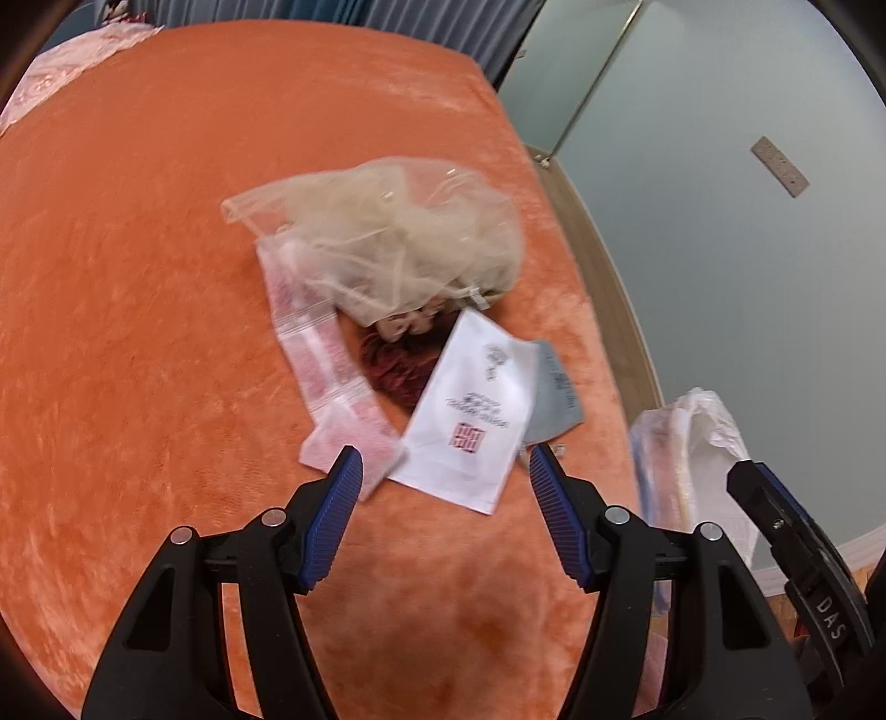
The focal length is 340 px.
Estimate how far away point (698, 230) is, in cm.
89.3
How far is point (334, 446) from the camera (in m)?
0.176
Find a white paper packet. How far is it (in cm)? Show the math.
Pixel: (469, 421)
Endpoints: (438, 496), (506, 332)
Apparent span = sqrt((506 - 438)^2 + (496 - 332)^2) = 178 px
Actual span: about 11.0 cm
Distance = focal length * actual span / apparent span = 340 * 11.0 / 178 = 21.0 cm
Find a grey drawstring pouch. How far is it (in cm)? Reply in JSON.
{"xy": [558, 411], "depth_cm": 23.9}
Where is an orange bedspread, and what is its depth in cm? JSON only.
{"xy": [152, 409], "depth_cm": 14.8}
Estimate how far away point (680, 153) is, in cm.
91.6
